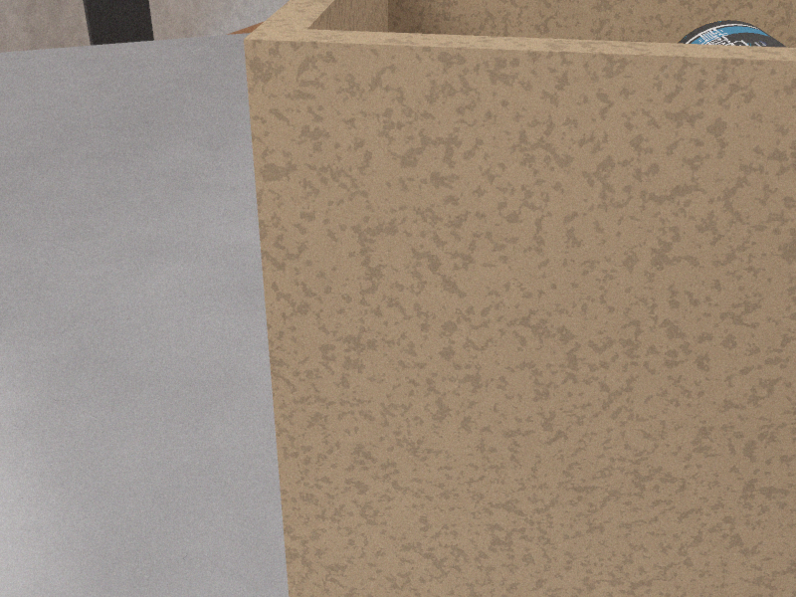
(1) Pick the farther one: the point at (320, 379) or the point at (267, 515).
Solution: the point at (267, 515)
(2) Give the 3D distance separating the point at (267, 515) and the point at (664, 330).
Solution: 20.5 cm
(3) Determine the distance from the point at (320, 379) to the point at (512, 110).
Solution: 10.8 cm
(4) i need the depth for the point at (275, 477)
Solution: 39.8 cm
(5) Let me know the depth of the point at (512, 110).
Solution: 22.3 cm
(6) Which has the larger distance to the camera, the point at (422, 400) or the point at (203, 345)?
Solution: the point at (203, 345)
